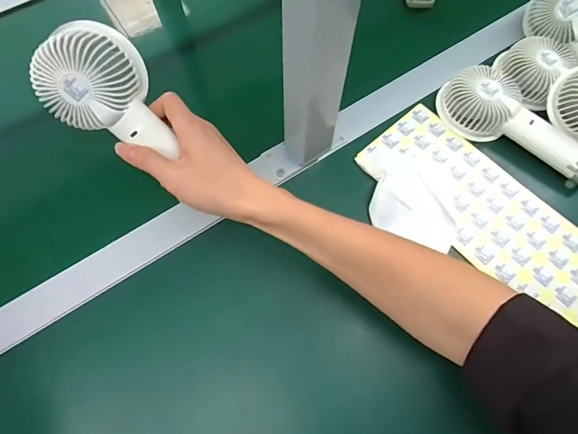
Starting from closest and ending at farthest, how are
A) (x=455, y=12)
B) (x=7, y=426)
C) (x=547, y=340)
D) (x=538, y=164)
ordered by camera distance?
(x=547, y=340)
(x=7, y=426)
(x=538, y=164)
(x=455, y=12)

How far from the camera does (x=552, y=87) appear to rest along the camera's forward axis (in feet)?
1.453

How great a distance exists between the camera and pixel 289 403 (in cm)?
50.1

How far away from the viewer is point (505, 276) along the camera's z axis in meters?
0.414

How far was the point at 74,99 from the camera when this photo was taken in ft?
1.049

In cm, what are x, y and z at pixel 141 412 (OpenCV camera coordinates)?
(-16.0, 20.7, 46.6)

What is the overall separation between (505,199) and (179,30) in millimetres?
607

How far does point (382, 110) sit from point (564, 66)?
0.699ft

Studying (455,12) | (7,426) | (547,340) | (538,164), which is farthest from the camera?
(455,12)

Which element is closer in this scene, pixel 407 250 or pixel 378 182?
pixel 407 250

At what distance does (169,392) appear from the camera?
1.581 feet

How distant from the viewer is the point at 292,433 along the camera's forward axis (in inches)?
19.43

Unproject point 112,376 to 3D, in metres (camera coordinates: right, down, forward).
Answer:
(-0.190, 0.167, 0.457)

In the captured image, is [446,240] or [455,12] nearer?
[446,240]

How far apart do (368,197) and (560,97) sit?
239 mm

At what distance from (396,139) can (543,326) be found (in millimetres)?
241

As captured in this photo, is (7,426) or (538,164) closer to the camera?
(7,426)

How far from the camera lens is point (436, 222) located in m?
0.431

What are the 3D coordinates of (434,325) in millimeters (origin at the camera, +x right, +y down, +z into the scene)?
(114, 82, 330)

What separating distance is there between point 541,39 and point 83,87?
504 millimetres

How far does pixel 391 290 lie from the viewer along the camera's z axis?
337mm

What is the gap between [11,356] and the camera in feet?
1.307

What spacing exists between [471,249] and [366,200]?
11.7 cm
